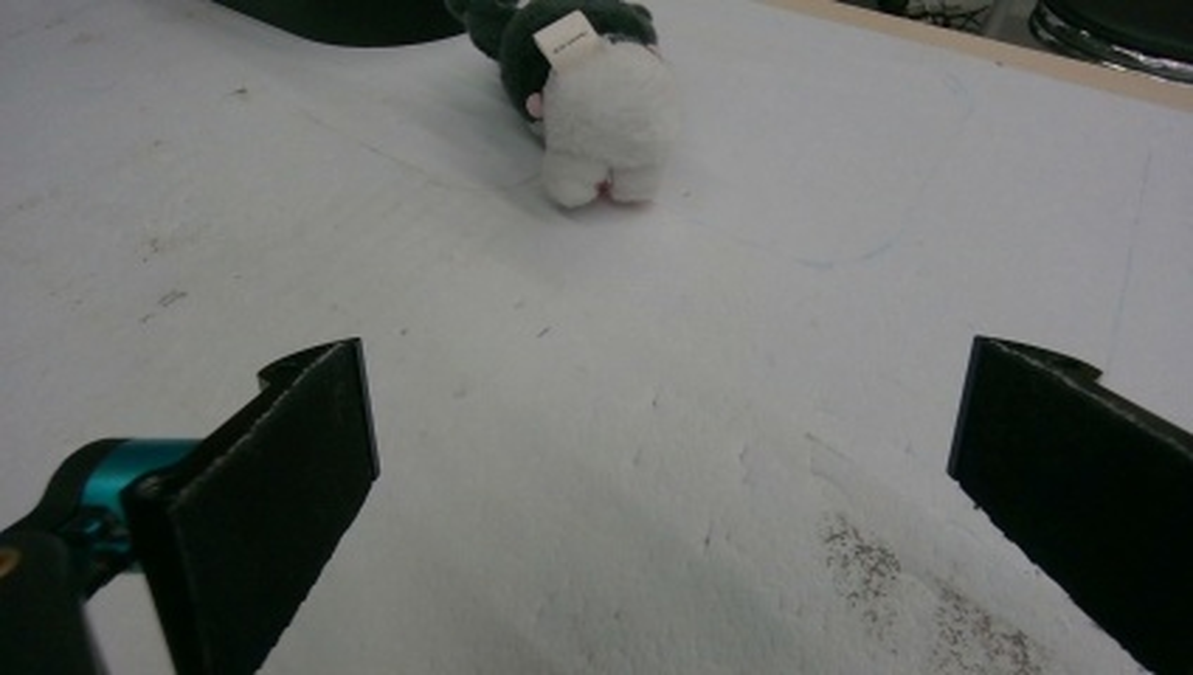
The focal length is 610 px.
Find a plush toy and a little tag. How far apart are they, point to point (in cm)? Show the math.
Plush toy: pixel (595, 99), depth ≈ 19.8 cm
Little tag: pixel (569, 40), depth ≈ 19.7 cm
Difference in the image plane ≈ 2.1 cm
Depth difference = 19.8 - 19.7 = 0.1 cm
Straight-line distance = sqrt(difference in the image plane^2 + depth difference^2) = sqrt(2.1^2 + 0.1^2) = 2.1 cm
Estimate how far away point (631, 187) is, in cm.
22.1
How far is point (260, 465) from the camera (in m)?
0.07
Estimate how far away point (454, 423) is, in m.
0.17
